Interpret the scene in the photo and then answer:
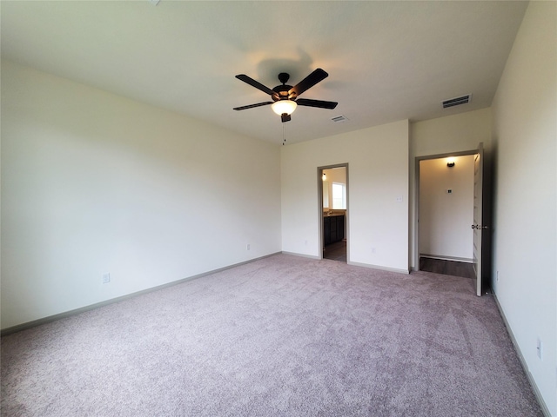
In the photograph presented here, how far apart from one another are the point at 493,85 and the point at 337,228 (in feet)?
15.9

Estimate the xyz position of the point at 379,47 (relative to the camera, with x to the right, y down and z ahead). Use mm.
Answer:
(970, -1544, 2045)

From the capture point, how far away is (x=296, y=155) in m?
5.38

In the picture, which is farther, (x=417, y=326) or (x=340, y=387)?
(x=417, y=326)

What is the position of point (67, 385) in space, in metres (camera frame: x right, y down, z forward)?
(-1.57, 1.31, 1.59)

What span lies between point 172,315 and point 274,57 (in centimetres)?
308

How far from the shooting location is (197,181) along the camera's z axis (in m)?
3.80

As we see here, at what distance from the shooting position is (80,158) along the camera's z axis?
103 inches

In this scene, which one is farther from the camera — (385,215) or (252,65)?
(385,215)

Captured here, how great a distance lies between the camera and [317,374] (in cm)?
164

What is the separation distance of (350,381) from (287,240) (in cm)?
403

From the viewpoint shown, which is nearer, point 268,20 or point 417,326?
point 268,20

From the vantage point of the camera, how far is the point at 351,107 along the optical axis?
10.9ft

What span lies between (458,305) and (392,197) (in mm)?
1977

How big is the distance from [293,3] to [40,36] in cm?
225

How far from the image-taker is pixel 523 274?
1.75m

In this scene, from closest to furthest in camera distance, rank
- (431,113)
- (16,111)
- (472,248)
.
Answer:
1. (16,111)
2. (431,113)
3. (472,248)

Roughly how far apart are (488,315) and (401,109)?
300 centimetres

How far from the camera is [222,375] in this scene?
5.41ft

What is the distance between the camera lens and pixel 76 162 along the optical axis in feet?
8.48

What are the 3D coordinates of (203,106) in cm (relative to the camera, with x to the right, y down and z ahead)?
(-115, -156, 326)

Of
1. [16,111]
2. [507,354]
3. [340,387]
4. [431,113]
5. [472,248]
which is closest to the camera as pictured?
[340,387]

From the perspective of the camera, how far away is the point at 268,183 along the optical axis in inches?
207
